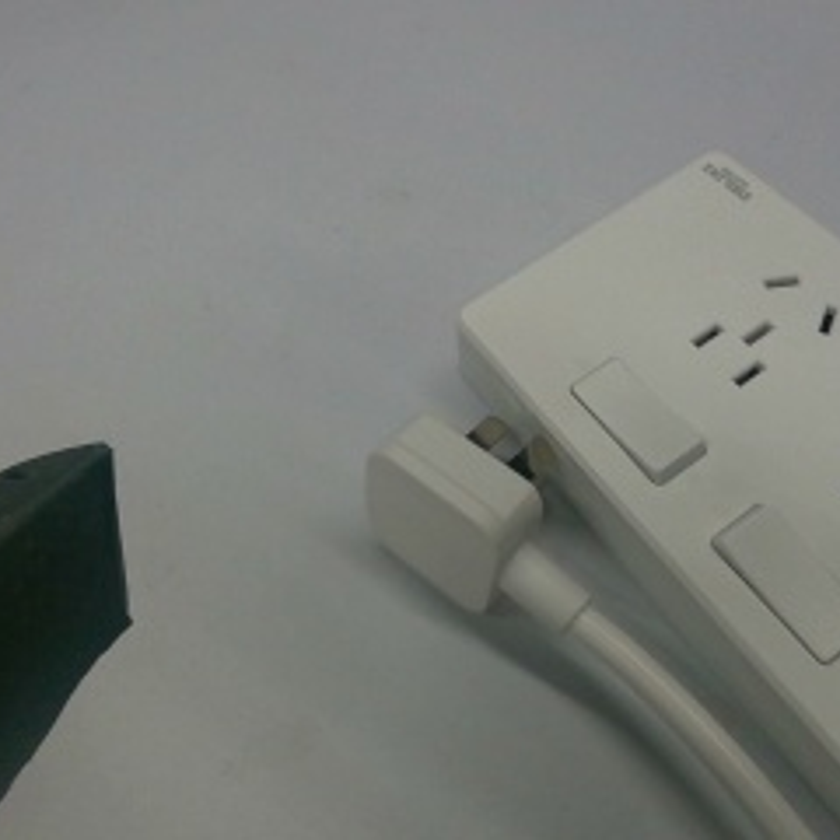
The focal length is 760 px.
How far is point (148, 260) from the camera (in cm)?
24.1
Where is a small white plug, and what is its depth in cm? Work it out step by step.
Pixel: (453, 505)
Opposite edges: (375, 452), (508, 554)
Span in the image = sqrt((508 - 375)**2 + (554 - 452)**2) = 168 px
Physical span ~ 3.4 cm
Distance from the camera = focal length * physical span / span in the image = 760 * 3.4 / 168 = 15.4 cm
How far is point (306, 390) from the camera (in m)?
0.210
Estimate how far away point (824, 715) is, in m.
0.134
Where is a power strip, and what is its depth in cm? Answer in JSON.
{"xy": [715, 358], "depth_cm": 17.0}
